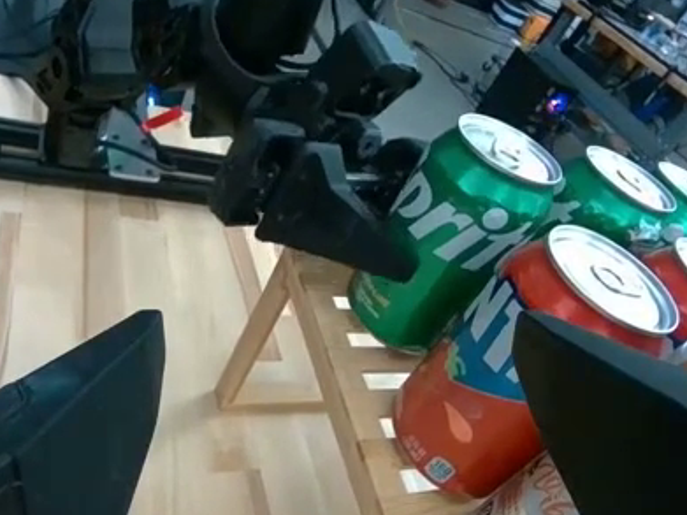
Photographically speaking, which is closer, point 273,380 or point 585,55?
point 273,380

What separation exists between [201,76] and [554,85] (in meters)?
3.27

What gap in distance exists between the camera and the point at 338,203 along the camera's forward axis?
28.4 cm

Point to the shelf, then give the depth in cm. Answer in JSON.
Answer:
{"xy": [343, 382], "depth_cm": 29.2}

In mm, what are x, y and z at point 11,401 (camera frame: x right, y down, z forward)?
(-41, 18, 67)

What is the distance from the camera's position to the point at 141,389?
0.294ft

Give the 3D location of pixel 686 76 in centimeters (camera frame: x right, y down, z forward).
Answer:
(167.3, -88.8, 289.6)

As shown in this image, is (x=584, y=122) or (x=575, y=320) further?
(x=584, y=122)

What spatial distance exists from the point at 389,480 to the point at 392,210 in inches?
5.12

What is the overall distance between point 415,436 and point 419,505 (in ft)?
0.10

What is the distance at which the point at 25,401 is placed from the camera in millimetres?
67

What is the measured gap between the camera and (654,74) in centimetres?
300.5

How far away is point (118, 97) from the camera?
0.49 meters

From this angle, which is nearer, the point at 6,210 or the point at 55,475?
the point at 55,475

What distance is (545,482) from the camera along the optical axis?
21.5 centimetres

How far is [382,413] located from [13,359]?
10.89 inches

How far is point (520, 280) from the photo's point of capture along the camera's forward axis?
219 mm

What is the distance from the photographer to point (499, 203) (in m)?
0.25
